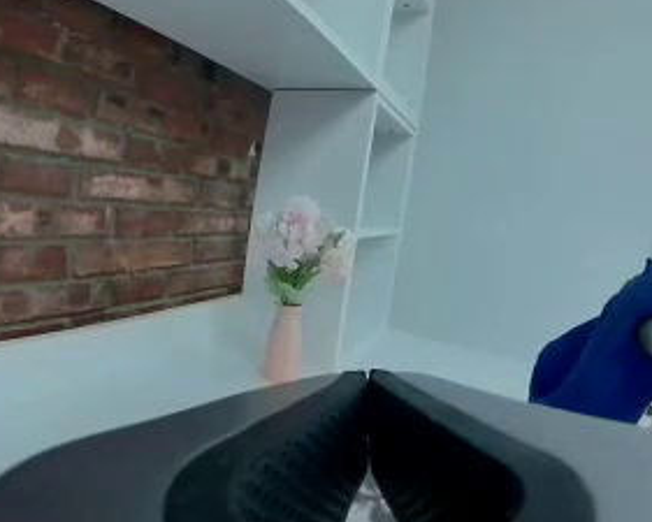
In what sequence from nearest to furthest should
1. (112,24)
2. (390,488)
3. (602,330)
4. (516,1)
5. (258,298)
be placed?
(390,488) < (602,330) < (112,24) < (258,298) < (516,1)

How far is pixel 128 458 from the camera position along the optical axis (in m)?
0.065

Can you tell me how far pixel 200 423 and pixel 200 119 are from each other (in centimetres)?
65.4

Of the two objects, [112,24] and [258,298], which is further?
[258,298]

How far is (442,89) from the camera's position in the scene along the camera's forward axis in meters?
0.977

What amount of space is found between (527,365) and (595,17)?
108.3cm

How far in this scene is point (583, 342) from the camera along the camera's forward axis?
0.682ft

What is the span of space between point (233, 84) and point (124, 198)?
0.326 metres

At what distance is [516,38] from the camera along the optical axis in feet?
2.827

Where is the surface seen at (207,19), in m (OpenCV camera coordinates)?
(-0.157, -0.295, 0.367)

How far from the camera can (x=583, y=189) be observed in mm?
854

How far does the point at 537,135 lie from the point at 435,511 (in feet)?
3.582

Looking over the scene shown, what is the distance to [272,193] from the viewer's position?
0.667 m

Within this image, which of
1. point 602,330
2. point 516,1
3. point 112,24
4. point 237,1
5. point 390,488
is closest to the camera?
point 390,488

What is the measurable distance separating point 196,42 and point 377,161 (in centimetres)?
50.8

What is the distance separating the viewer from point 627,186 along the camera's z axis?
2.626 ft

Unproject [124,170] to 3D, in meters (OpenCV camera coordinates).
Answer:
(-0.328, -0.135, 0.519)

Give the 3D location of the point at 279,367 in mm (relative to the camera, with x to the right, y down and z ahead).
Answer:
(-75, 171, 566)

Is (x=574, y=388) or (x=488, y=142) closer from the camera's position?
(x=574, y=388)

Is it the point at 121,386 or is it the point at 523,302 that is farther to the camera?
the point at 523,302

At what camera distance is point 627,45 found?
724 mm

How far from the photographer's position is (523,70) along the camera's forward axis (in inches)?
34.26

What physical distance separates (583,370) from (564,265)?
0.883 meters
